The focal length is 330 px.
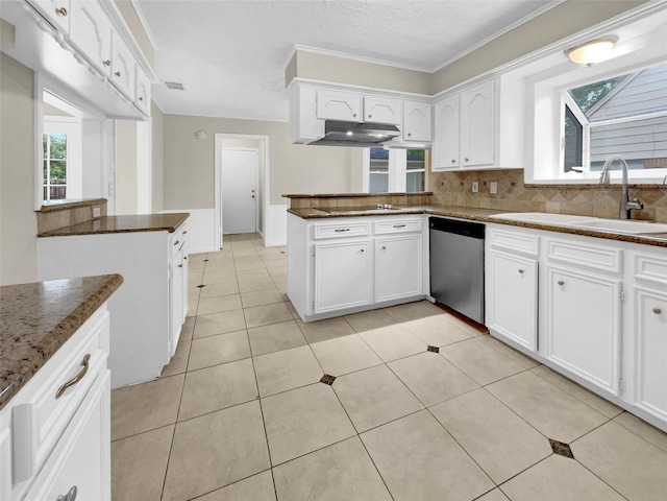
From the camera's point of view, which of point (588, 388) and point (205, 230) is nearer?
point (588, 388)

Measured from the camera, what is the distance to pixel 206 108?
526 cm

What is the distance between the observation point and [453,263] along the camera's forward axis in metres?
2.86

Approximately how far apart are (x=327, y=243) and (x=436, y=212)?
105 cm

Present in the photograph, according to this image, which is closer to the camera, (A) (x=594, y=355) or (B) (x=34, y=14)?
(B) (x=34, y=14)

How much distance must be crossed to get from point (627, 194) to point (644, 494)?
1.76 meters

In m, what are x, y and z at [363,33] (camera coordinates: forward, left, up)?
(2.90, -0.26, 1.90)

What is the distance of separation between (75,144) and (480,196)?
139 inches

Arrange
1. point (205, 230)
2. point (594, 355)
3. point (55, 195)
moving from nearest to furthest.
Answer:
point (594, 355), point (55, 195), point (205, 230)

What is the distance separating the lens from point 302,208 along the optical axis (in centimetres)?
328

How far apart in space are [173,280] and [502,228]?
2.28 meters

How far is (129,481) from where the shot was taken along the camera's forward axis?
131 centimetres

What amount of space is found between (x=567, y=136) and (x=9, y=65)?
3.69 m

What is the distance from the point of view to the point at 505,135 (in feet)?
9.38

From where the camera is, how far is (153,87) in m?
4.25

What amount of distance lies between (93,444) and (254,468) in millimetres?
781

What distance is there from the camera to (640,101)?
92.1 inches

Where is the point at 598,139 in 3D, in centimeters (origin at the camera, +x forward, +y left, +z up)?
(262, -210, 88)

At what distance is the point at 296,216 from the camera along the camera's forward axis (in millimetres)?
2980

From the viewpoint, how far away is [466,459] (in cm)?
141

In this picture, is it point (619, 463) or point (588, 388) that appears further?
point (588, 388)

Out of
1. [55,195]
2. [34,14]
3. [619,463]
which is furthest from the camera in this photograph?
[55,195]

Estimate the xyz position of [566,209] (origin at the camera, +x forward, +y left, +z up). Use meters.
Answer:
(2.60, -1.83, 0.32)
